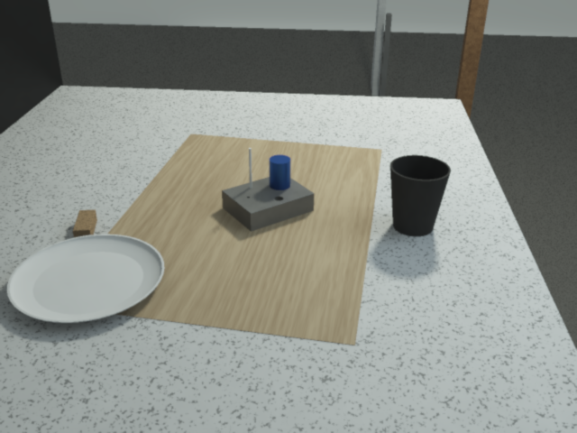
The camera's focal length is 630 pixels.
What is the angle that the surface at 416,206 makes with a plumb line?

approximately 8°

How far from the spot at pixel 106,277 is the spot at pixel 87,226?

approximately 120 mm

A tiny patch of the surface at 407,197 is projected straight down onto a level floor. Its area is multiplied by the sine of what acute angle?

approximately 8°

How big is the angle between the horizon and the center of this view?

approximately 30°

